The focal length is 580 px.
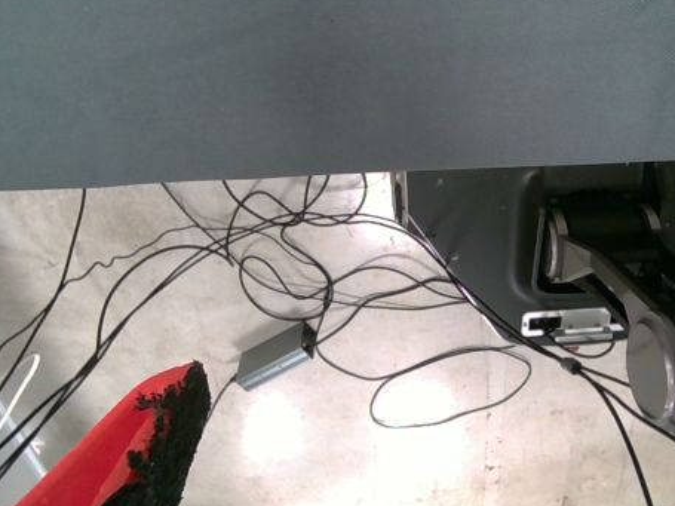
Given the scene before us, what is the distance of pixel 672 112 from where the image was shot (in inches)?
9.05

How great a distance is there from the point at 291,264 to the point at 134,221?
1.133 ft

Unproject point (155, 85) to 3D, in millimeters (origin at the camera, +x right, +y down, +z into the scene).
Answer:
(-71, -66, 236)

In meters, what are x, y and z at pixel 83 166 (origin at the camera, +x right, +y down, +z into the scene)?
(-0.107, -0.037, 0.257)

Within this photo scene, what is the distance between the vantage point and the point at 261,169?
0.837 feet

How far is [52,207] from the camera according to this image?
4.206 ft

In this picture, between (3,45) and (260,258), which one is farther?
(260,258)

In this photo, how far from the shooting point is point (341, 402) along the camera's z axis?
1.580m

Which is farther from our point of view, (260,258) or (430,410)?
(430,410)

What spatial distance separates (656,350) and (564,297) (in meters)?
0.448

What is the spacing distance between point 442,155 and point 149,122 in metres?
0.123

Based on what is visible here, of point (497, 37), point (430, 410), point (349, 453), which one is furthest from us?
point (349, 453)

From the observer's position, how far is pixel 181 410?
8.9 centimetres

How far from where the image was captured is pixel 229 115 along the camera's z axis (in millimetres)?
241

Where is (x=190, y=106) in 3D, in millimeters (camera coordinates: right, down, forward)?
(-59, -59, 240)

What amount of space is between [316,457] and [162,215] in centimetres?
87.5

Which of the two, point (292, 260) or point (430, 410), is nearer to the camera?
point (292, 260)

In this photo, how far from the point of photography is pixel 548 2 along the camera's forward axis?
0.688ft

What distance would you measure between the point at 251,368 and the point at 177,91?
4.084ft

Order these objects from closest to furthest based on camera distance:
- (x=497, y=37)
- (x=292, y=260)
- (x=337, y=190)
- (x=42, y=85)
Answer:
1. (x=497, y=37)
2. (x=42, y=85)
3. (x=337, y=190)
4. (x=292, y=260)

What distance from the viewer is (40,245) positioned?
1.338 meters

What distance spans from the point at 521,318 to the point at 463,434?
76.4cm

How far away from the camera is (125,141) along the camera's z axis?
9.84 inches
